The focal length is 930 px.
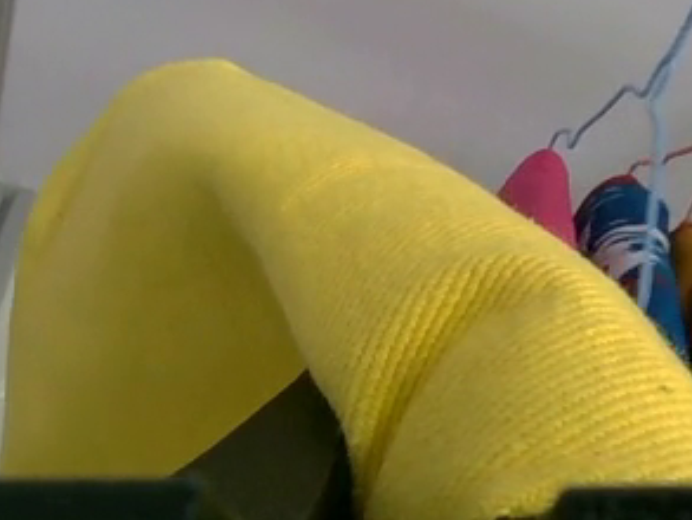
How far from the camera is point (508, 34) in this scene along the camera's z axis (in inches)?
31.20

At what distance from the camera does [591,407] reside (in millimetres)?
76

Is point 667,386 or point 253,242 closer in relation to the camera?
point 667,386

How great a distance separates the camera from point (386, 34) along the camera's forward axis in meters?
0.79

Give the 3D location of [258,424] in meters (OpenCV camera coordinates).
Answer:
(-0.009, 0.016, 0.095)

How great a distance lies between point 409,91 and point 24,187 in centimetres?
36.3

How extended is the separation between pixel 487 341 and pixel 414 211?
0.075 feet

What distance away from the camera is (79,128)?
82.8 centimetres

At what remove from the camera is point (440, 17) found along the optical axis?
0.78 metres

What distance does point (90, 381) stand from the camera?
0.582 feet

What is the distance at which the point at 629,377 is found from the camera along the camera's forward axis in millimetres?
79

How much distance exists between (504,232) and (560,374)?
0.071 feet

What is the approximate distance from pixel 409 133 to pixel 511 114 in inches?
3.78

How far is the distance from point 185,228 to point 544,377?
0.09 m

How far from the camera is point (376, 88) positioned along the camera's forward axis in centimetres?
81.8

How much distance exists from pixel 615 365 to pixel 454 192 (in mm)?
34

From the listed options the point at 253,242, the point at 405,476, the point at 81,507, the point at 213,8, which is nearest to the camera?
the point at 81,507

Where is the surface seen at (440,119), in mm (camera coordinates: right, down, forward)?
(88, -130, 842)

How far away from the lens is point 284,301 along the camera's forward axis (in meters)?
0.11

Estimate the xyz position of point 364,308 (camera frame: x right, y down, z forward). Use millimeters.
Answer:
(2, 5, 93)

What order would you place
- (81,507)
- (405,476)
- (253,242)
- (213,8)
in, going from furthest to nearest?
(213,8) > (253,242) > (405,476) > (81,507)

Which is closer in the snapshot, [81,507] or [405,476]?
[81,507]

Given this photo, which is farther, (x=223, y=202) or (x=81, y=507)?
(x=223, y=202)
